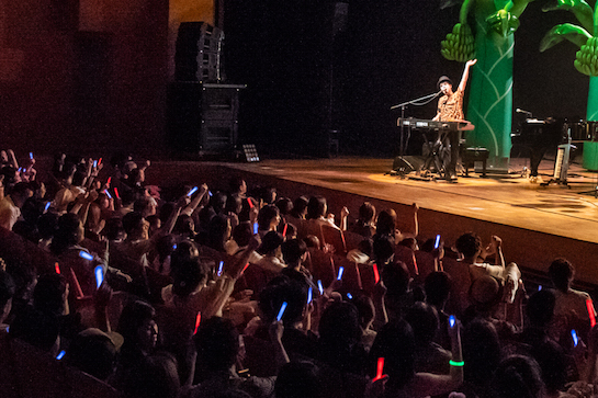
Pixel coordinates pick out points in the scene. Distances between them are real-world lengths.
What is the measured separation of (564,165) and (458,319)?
6.89 meters

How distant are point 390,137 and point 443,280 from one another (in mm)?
9999

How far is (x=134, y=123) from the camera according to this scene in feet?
40.1

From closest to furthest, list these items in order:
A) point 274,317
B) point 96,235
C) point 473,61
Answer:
point 274,317
point 96,235
point 473,61

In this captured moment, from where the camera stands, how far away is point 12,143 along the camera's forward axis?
12.5m

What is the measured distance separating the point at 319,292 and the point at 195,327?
0.78 m

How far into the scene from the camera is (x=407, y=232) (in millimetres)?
7491

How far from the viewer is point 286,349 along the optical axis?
3.38 metres

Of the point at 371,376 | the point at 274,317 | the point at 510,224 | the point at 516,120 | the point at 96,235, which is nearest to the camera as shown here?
the point at 371,376

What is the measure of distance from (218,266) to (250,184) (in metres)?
5.79

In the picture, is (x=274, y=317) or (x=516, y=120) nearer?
(x=274, y=317)

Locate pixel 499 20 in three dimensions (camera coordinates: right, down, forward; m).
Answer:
(2.49, -2.22, 11.04)

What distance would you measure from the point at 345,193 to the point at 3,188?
314cm

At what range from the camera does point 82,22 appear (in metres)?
12.2

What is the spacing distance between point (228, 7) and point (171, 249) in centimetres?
890

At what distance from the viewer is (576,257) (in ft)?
20.4

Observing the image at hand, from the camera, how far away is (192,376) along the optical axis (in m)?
3.21

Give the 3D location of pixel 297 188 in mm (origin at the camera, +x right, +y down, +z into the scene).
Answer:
(1, -118, 9551)

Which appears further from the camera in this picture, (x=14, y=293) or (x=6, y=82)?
(x=6, y=82)

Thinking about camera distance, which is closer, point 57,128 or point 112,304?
point 112,304

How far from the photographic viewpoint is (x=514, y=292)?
4.49 m

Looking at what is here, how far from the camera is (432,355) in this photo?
3240 mm

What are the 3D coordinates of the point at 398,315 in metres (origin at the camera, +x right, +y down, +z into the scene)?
(0.38, 0.44, 3.46)
